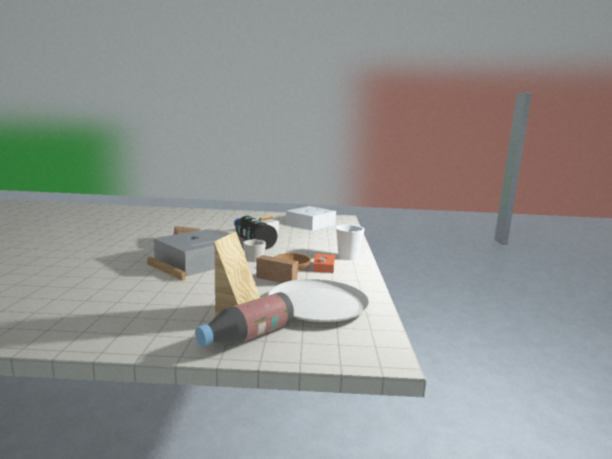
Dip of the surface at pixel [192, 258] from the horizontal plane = 90 degrees
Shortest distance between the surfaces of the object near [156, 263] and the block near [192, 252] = 0.5 in
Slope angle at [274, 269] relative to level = 90 degrees
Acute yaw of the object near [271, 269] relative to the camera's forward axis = 66 degrees
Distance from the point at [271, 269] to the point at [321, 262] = 5.5 in
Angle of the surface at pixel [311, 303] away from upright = 90 degrees
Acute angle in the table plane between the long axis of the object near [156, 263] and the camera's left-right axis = 42 degrees
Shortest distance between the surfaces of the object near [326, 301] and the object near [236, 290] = 0.5 in
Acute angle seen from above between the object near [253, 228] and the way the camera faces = 34 degrees
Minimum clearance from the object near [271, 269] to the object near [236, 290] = 5.2 in
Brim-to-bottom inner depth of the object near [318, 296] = 0.5 in
